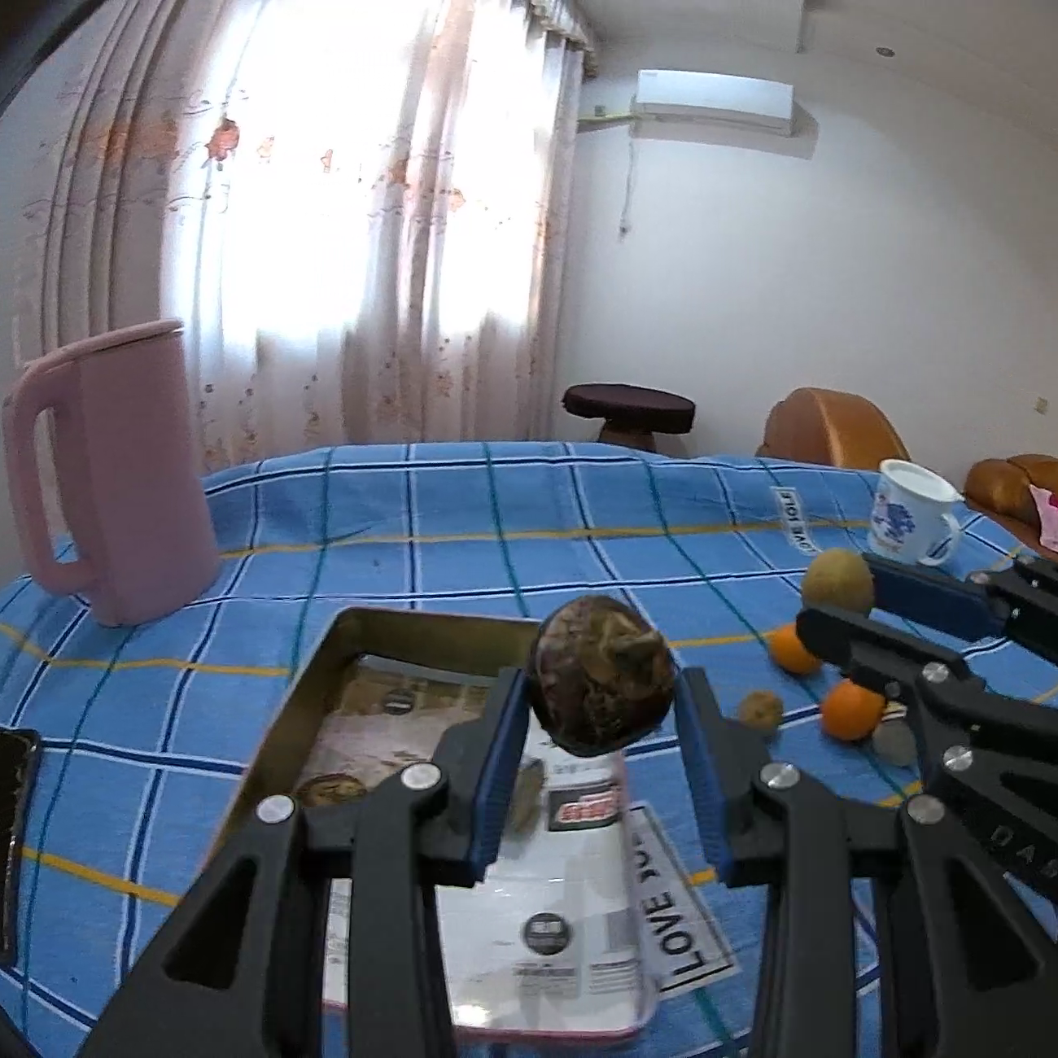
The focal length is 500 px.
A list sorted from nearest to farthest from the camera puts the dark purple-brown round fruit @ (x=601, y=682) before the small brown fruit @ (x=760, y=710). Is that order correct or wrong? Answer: correct
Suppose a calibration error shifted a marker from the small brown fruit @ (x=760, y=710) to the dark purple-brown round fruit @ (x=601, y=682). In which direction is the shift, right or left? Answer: left
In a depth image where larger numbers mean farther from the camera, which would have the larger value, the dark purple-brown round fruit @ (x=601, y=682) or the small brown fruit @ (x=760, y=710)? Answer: the small brown fruit
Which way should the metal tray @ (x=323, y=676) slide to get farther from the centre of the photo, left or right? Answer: left
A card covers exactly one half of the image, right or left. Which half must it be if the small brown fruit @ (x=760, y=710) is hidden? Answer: right
